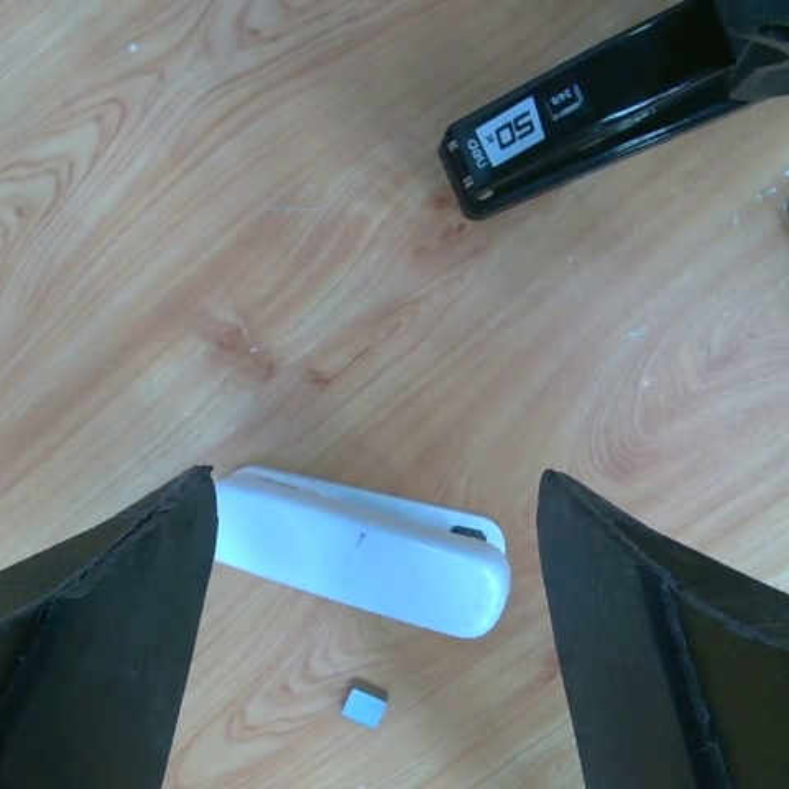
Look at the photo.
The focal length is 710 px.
(1) Relative to the hand, does the white label located at x=510, y=132 fall on the left or right?
Solution: Right
(2) What's the remaining forward stroke to the white label located at x=510, y=132? In cm, please.
Solution: 12.2cm
